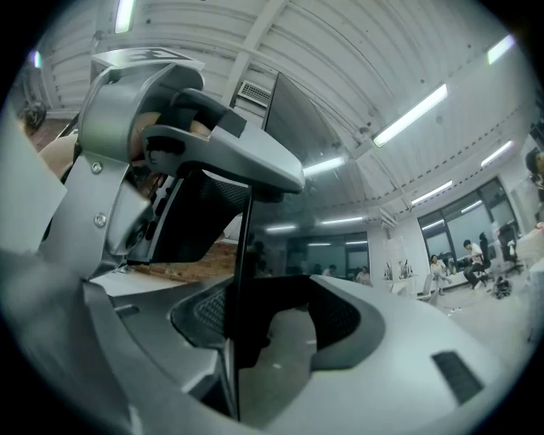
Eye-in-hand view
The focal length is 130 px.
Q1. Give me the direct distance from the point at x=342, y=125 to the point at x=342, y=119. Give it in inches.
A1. 3.6 in

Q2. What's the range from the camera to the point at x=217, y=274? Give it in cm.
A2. 98.4 cm

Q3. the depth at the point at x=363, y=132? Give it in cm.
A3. 113.5 cm

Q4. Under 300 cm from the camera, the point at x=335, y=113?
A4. yep

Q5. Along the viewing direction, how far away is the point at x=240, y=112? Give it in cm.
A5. 112.5 cm

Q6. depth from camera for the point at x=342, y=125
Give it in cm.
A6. 144.5 cm

